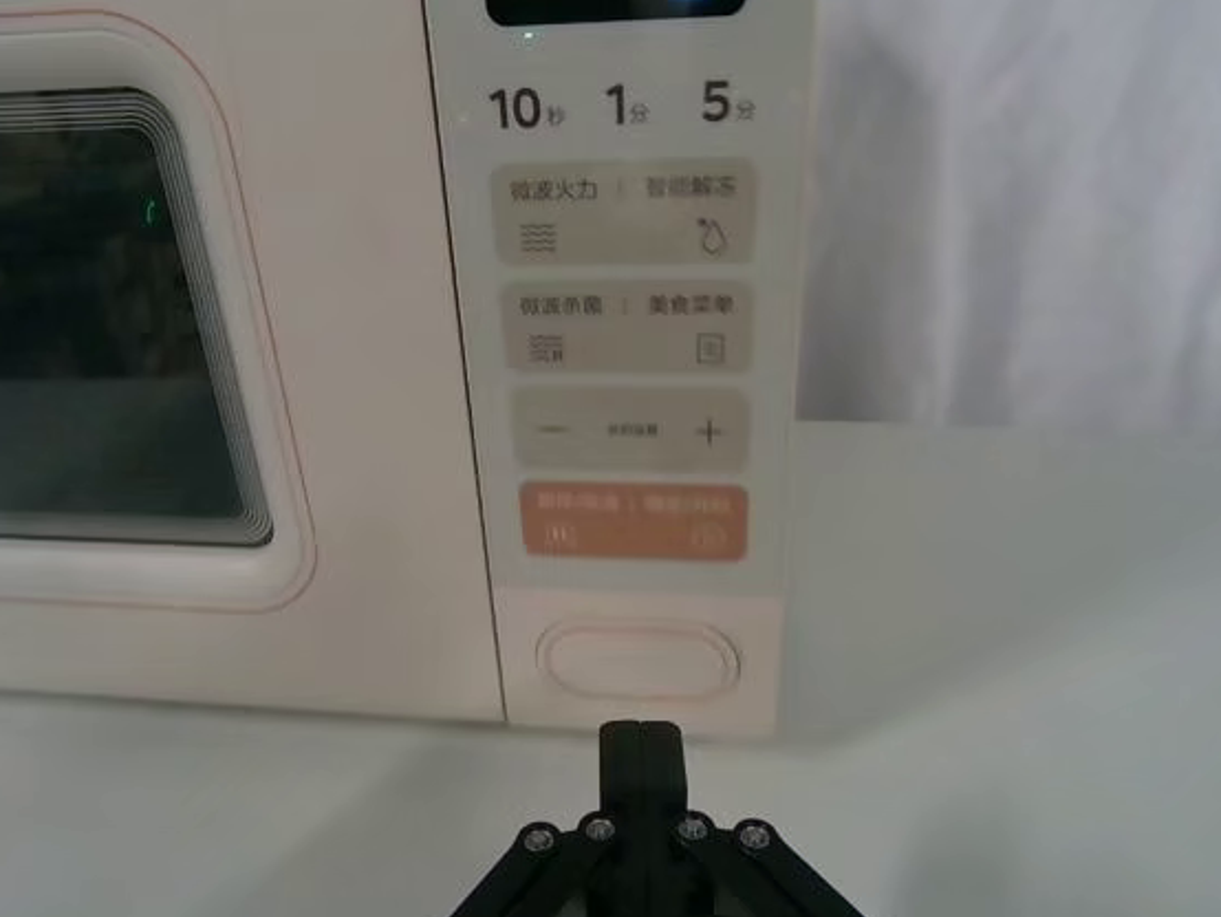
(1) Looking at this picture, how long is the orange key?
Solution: 5.8cm.
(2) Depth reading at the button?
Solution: 24.7cm.
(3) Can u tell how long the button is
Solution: 5.7cm.
